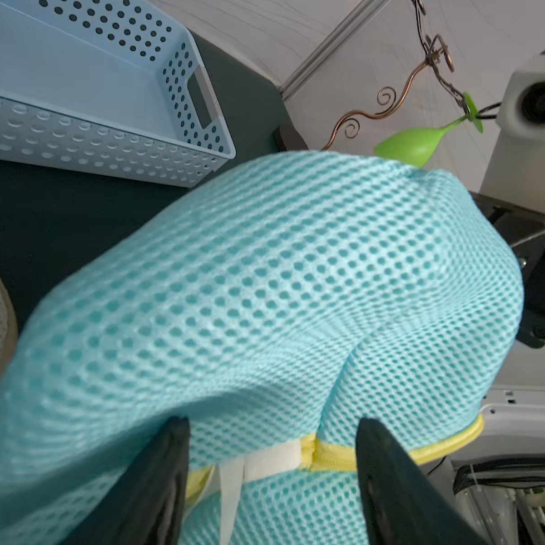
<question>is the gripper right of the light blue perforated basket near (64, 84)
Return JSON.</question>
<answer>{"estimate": true}</answer>
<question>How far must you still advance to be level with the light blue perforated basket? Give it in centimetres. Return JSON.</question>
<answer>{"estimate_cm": 32.6}</answer>
